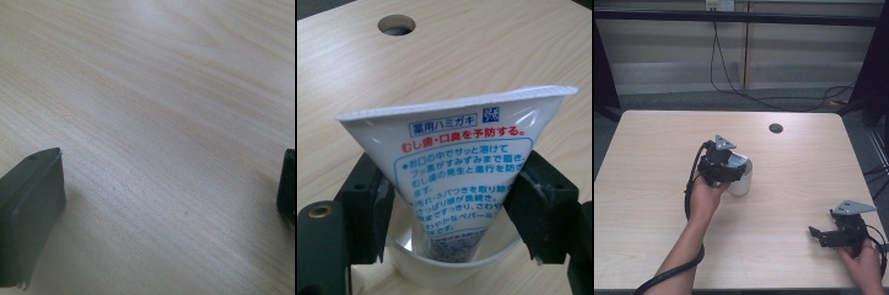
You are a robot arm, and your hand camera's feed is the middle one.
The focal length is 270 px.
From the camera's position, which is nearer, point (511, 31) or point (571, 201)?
point (571, 201)

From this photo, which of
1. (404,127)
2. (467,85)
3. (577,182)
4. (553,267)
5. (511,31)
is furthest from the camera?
(511,31)

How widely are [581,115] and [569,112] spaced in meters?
0.012

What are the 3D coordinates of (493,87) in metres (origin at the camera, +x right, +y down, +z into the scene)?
(0.051, -0.064, 0.292)

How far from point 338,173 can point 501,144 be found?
17.8 cm

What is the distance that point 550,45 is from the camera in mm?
345

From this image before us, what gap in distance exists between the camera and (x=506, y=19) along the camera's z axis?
14.59 inches

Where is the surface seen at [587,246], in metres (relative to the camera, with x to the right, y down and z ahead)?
(0.034, 0.023, 0.066)

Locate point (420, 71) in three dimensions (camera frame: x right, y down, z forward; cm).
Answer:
(-2.7, -8.4, 29.6)

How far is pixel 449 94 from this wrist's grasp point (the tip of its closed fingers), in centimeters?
17.9

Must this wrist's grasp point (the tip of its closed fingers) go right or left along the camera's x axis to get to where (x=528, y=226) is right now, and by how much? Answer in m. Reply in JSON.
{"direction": "right", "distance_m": 0.026}

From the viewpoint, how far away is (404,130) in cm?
6.8

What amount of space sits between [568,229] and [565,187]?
1.2 cm

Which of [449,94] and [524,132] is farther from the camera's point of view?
[449,94]

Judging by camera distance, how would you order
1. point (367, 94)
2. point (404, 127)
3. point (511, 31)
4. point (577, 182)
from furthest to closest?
point (511, 31) > point (367, 94) > point (577, 182) > point (404, 127)

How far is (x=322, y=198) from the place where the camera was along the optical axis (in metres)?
0.203

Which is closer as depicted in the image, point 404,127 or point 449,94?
point 404,127

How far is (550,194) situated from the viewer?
7.4 centimetres

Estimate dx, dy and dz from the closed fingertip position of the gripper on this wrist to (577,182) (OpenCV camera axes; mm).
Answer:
(112, 22, 122)

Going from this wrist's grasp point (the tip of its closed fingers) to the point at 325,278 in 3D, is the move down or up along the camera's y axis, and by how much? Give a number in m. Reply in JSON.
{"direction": "down", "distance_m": 0.017}

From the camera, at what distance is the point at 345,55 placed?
0.300 meters

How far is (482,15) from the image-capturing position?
371 millimetres

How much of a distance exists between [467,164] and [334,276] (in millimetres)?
44

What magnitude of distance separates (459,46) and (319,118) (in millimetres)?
186

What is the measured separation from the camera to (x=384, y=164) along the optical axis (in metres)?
0.073

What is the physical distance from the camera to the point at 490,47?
33.2 cm

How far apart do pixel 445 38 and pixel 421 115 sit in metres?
0.297
